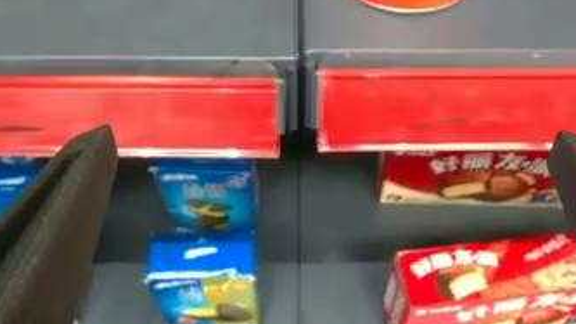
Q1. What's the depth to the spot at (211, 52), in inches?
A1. Depth: 10 in.

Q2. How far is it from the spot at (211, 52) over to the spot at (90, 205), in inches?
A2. They're about 7 in apart.

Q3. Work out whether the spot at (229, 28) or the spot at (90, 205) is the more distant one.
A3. That would be the spot at (229, 28).

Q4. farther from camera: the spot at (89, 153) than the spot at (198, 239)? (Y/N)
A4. N

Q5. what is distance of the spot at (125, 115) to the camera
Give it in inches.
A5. Roughly 10 in.

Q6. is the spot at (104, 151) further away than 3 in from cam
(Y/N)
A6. Y

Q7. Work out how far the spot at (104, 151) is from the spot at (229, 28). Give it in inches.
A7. Somewhere around 7 in.

